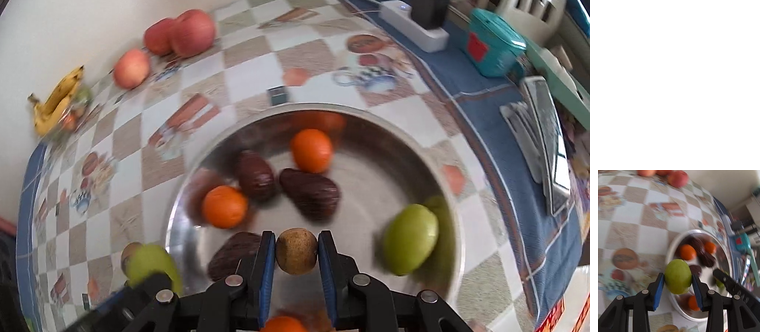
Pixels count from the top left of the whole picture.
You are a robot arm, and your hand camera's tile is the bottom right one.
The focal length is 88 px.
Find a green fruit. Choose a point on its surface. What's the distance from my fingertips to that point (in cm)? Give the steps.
Where the fingertips would meet: pixel (676, 274), depth ≈ 13.1 cm
Green fruit: pixel (678, 276), depth ≈ 10.3 cm
Forward = object depth - fingertip depth = 10.3 - 13.1 = -2.8 cm
Right of the fingertips ≈ 0.2 cm
Down from the fingertips ≈ -0.5 cm
Total distance = sqrt(forward^2 + right^2 + down^2) = sqrt((-2.8)^2 + 0.2^2 + (-0.5)^2) = 2.9 cm
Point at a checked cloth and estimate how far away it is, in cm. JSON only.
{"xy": [604, 231], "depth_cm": 12.5}
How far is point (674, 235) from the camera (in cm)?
21.1
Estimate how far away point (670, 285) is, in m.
0.106
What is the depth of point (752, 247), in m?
0.496
